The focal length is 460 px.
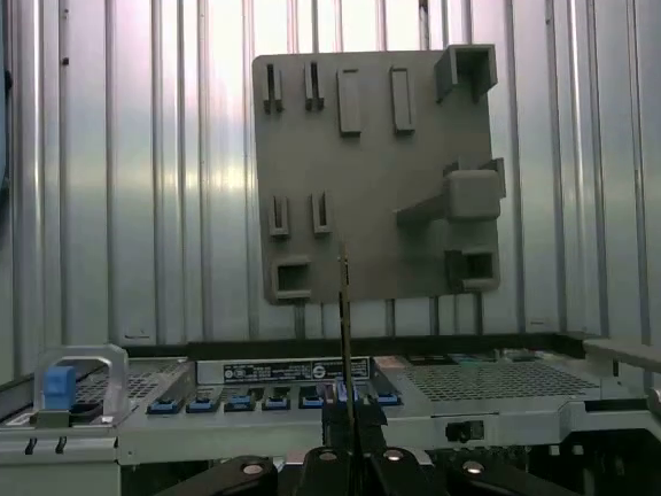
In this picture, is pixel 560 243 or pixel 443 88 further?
pixel 560 243

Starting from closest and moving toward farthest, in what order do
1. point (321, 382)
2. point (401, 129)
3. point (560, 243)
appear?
point (321, 382), point (401, 129), point (560, 243)

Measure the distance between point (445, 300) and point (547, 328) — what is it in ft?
0.319

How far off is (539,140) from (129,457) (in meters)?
0.404

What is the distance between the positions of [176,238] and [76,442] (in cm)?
20.0

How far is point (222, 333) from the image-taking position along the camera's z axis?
388mm

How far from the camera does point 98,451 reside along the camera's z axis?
215 mm

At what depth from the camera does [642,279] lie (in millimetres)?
419

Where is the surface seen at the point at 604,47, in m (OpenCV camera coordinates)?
(0.255, -0.187, 0.426)

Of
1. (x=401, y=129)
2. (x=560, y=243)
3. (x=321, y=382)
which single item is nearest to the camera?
(x=321, y=382)

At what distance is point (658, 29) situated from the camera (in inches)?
16.95

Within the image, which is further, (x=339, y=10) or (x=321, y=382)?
(x=339, y=10)

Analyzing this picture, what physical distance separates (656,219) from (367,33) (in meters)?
0.316

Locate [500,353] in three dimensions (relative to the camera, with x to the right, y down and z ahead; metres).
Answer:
(0.141, 0.087, 0.377)

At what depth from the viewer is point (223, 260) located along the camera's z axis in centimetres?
39.0

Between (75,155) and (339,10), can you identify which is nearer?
(75,155)

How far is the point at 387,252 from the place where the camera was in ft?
1.294

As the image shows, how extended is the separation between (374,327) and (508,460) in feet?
0.519

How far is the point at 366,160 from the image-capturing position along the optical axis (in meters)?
0.395

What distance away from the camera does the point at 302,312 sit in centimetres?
39.4

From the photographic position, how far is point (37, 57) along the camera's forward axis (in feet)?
1.264

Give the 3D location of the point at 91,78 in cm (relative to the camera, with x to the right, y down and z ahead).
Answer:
(-20.8, -14.7, 38.8)

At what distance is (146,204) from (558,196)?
36.7 centimetres
